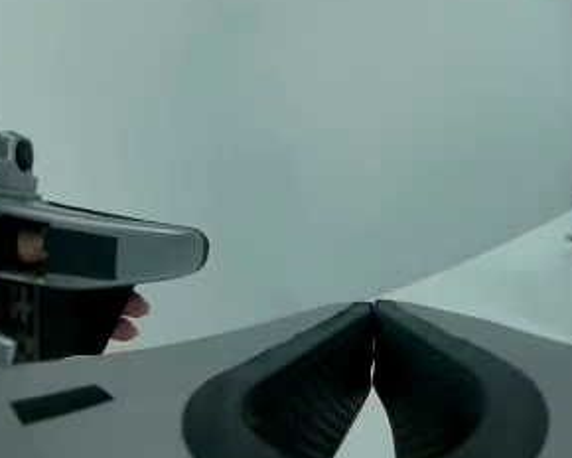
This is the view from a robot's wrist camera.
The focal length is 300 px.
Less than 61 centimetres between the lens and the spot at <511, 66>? no
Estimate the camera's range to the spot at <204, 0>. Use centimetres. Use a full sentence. The distance from the camera to the spot at <204, 0> is 88.9 centimetres.
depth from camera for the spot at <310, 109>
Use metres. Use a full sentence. Measured from the camera, the spot at <310, 109> is 1.059 metres away.
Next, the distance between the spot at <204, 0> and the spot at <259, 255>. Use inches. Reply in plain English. Straight-line distance, the spot at <204, 0> to the spot at <259, 255>: 37.1 inches.
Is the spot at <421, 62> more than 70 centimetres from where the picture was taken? yes
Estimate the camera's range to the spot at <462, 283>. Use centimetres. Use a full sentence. The camera sees the spot at <462, 283> at a depth of 46.1 centimetres.
